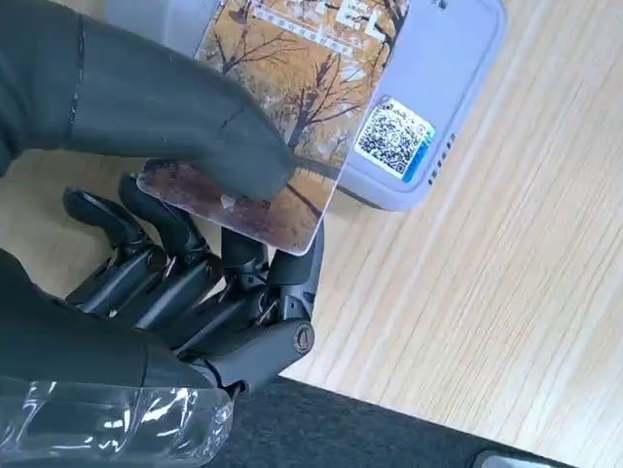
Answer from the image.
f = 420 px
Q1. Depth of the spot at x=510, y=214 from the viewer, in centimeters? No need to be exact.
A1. Roughly 20 cm.

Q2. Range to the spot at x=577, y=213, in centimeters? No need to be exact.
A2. 22 cm.

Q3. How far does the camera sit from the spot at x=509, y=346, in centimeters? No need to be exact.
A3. It's roughly 22 cm from the lens.

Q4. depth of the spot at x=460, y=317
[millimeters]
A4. It's about 206 mm away.

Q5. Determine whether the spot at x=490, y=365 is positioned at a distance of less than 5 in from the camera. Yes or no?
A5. no

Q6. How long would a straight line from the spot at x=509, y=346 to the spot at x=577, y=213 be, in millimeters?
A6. I'd say 74 mm.

